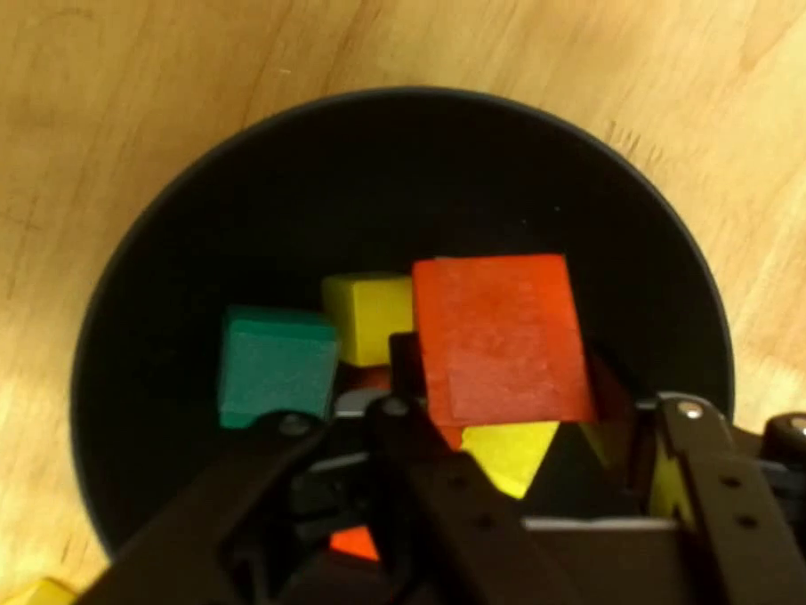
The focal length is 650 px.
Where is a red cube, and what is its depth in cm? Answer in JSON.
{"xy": [502, 330], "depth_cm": 15.5}
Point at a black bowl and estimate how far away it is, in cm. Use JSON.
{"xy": [355, 177], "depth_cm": 19.6}
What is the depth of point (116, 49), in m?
0.20
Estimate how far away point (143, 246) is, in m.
0.17
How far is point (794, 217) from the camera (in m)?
0.23
